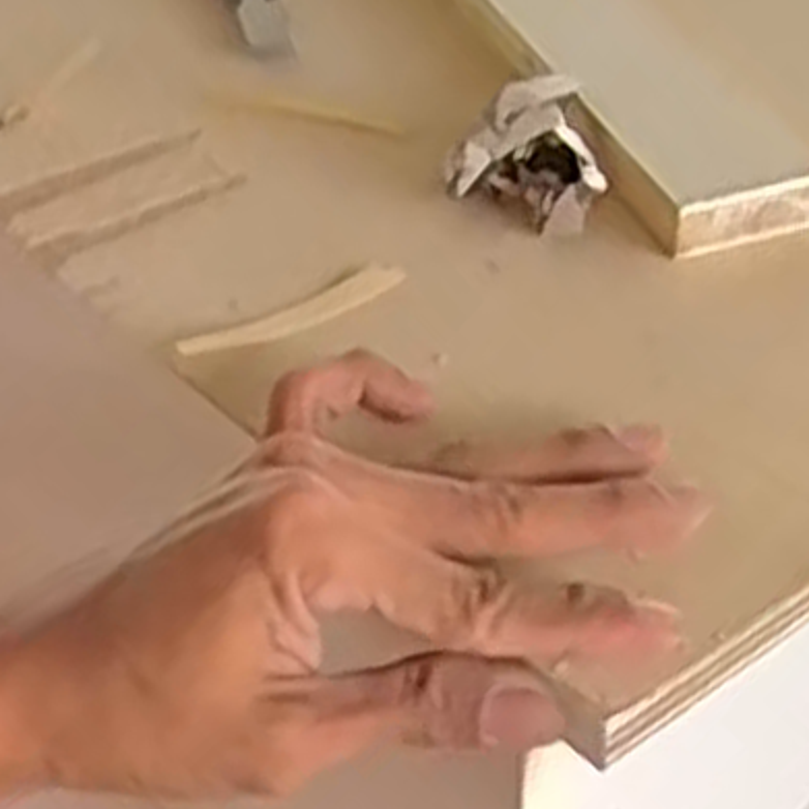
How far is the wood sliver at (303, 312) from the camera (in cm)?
46.1
